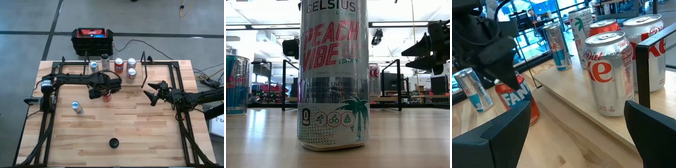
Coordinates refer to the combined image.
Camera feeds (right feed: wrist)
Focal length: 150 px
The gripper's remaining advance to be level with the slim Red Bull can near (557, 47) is 35.5 cm.
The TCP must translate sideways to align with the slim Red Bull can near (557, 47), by 3.9 cm left.
